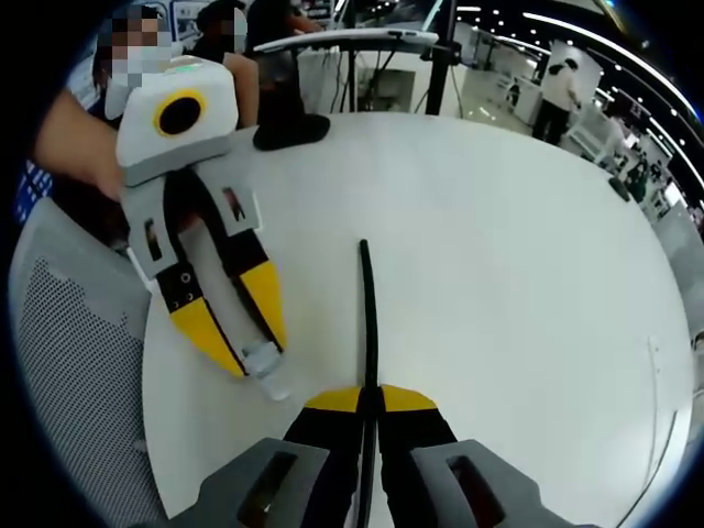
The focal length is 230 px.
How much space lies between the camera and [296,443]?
53 millimetres

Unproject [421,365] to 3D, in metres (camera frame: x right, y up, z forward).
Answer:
(0.036, -0.056, 0.129)

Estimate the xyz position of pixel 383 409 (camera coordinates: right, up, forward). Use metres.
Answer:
(0.008, -0.052, 0.078)

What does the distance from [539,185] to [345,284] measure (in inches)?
11.88

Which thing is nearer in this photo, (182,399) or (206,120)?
(206,120)

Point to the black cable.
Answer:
(369, 319)

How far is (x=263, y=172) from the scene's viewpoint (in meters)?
0.221

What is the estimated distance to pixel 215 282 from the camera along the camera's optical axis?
15.3 cm

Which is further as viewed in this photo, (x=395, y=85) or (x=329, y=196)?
(x=395, y=85)

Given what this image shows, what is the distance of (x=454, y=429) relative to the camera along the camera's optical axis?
0.108 metres

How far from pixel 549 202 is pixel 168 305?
1.250 feet

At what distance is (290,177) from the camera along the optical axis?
0.214m

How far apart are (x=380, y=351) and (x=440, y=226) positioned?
0.376ft

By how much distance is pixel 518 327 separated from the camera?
140 millimetres

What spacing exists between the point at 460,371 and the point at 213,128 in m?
0.203

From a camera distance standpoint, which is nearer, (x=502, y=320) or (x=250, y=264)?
(x=250, y=264)

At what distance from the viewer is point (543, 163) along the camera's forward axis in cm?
28.1

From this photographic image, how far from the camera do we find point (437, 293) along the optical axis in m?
0.153
